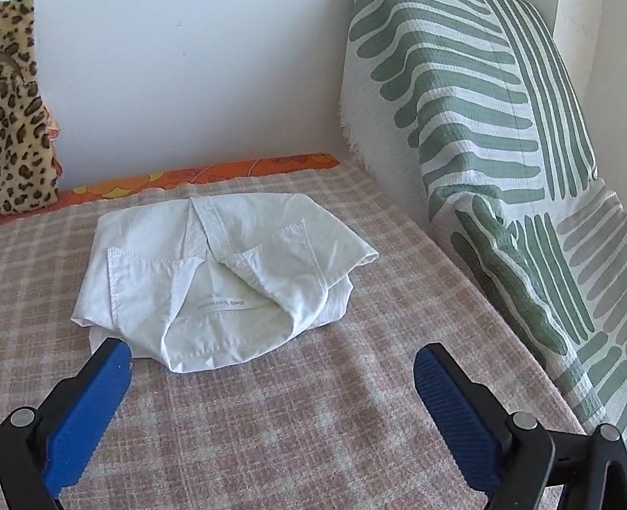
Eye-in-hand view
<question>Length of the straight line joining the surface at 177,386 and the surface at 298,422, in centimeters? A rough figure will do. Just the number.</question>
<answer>10</answer>
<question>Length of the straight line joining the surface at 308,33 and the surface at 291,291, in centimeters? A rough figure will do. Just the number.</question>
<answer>49</answer>
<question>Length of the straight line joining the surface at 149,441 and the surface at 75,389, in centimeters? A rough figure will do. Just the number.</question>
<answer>19</answer>
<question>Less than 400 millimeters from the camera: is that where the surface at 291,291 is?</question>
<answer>yep</answer>
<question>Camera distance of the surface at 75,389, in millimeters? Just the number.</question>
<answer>72</answer>
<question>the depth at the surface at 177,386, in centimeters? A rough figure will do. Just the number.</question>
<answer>26</answer>
